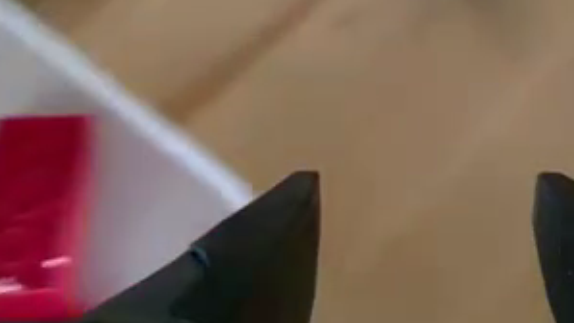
Operator: Is the point at 428,287 more than 0.2 metres from where the picture was taken? Reply YES or NO.
Robot: YES
Operator: Nearer to camera: the point at 216,239, or the point at 521,220?
Robot: the point at 216,239
Operator: Depth estimate for the point at 220,137, please.
Robot: 0.253 metres
